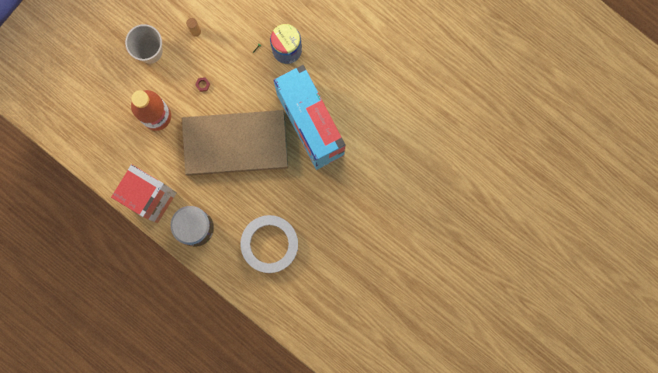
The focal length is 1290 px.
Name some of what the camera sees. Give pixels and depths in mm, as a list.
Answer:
- can [192, 226]: 2458 mm
- jar [285, 43]: 2478 mm

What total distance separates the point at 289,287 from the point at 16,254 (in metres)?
1.104

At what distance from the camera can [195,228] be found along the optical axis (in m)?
2.458

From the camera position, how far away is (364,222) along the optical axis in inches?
101.18

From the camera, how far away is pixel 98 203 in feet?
11.126

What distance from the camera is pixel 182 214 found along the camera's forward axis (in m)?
2.460

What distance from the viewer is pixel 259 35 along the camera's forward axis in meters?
2.600

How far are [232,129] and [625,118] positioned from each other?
784 mm

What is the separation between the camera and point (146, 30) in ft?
8.316

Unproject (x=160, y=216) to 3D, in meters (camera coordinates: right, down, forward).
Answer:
(-0.332, 0.059, 2.545)

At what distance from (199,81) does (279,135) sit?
0.197 metres

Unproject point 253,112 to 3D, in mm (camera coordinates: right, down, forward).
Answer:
(-150, -147, 2557)

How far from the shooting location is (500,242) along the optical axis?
2.567m

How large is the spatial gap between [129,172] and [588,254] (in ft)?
3.004

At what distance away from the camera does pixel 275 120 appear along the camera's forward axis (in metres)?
2.556
